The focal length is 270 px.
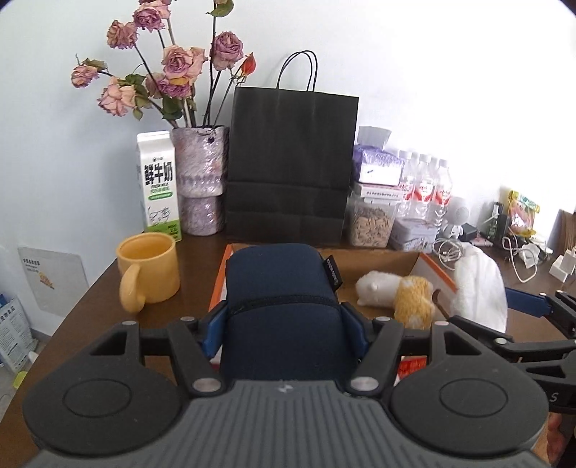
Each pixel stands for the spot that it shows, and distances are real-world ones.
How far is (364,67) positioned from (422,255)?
45.7 centimetres

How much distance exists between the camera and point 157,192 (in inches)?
18.85

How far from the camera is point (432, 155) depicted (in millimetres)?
621

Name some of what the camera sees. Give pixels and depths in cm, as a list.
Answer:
- plush toy [396,293]: 36.0 cm
- cardboard box [432,271]: 38.4 cm

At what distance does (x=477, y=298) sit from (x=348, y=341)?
11.3cm

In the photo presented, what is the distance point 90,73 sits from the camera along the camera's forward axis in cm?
35.2

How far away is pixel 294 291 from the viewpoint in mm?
135

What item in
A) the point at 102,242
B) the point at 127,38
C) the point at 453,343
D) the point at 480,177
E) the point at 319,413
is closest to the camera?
the point at 319,413

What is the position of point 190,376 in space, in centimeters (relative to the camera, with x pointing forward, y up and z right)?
(6.1, -3.6, -2.5)

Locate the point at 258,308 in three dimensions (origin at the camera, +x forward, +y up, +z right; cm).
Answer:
(12.7, -3.3, -1.4)

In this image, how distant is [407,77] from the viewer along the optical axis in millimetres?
538

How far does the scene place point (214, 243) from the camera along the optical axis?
0.55 metres

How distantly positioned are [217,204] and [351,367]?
20.42 inches

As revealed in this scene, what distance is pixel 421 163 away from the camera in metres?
0.61

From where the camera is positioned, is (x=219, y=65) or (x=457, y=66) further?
(x=457, y=66)

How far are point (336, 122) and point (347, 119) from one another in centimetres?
2.3

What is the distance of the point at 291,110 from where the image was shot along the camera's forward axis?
1.606ft

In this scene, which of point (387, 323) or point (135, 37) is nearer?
point (387, 323)
